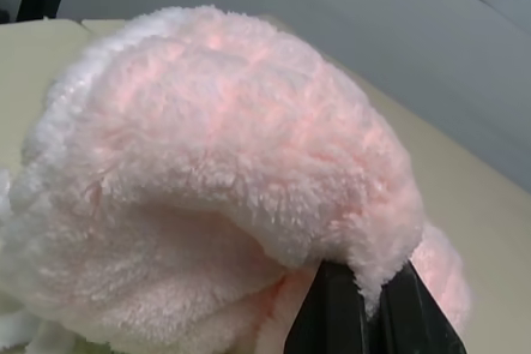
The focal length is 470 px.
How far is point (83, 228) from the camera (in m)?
0.097
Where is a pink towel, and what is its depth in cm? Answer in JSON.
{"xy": [203, 160], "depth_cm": 8.9}
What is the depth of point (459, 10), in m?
1.250
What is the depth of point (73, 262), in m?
0.102
